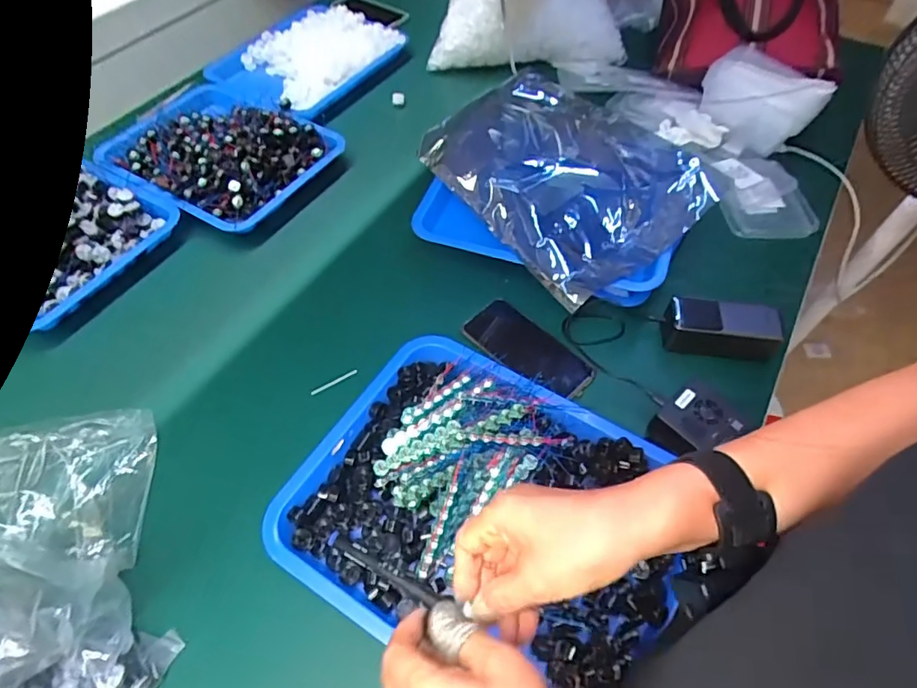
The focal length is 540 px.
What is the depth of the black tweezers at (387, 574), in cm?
50.1
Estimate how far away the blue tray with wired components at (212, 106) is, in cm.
81.6
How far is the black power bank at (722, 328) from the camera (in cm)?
65.1
